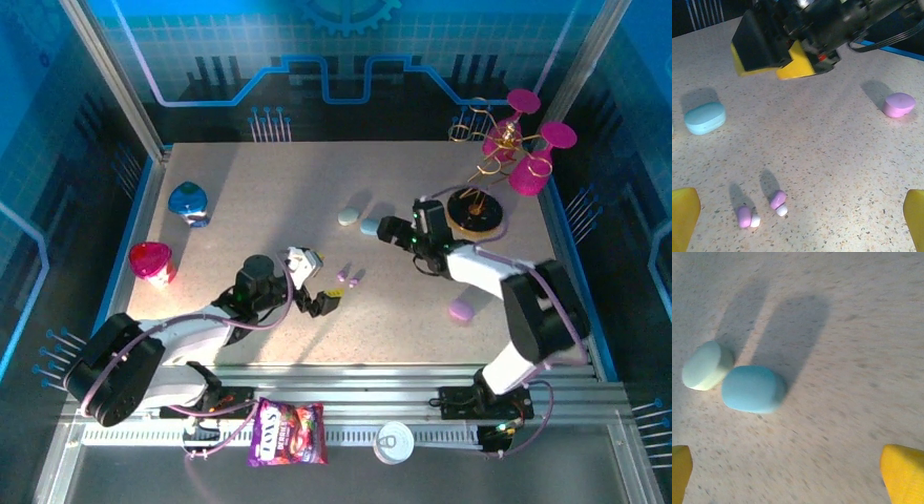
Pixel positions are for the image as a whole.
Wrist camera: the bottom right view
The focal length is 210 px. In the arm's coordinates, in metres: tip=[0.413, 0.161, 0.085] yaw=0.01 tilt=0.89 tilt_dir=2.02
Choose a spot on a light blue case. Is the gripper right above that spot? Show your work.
Light blue case: at (753, 388)
Where the gripper would land: (831, 452)
Offset right in the picture ≈ -0.053 m
Offset up in the picture ≈ 0.051 m
Picture right, in the arm's axes = (cos(yaw), sin(yaw)) = (cos(0.01), sin(0.01)) = (1.000, 0.010)
Picture up, in the arm's axes = (-sin(yaw), cos(yaw)) = (-0.010, 1.000)
Move = offset right * picture right + offset up * picture up = -0.053 * (1.000, 0.010) + 0.051 * (-0.010, 1.000) = (-0.054, 0.050) m
Target = tip + move = (0.413, 0.161) + (-0.054, 0.050) = (0.359, 0.211) m
Length of the move = sqrt((-0.054)^2 + 0.050^2) = 0.074 m
Lined up (within 0.02 m)? 0.074 >= 0.02, so no
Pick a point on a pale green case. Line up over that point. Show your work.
Pale green case: at (706, 364)
Where the gripper would land: (831, 452)
Offset right in the picture ≈ -0.114 m
Offset up in the picture ≈ 0.085 m
Picture right, in the arm's axes = (cos(yaw), sin(yaw)) = (cos(0.01), sin(0.01)) = (1.000, 0.010)
Picture up, in the arm's axes = (-sin(yaw), cos(yaw)) = (-0.010, 1.000)
Move = offset right * picture right + offset up * picture up = -0.114 * (1.000, 0.010) + 0.085 * (-0.010, 1.000) = (-0.115, 0.084) m
Target = tip + move = (0.413, 0.161) + (-0.115, 0.084) = (0.298, 0.245) m
Length of the move = sqrt((-0.115)^2 + 0.084^2) = 0.142 m
Already lined up (within 0.02 m)? 0.142 >= 0.02, so no
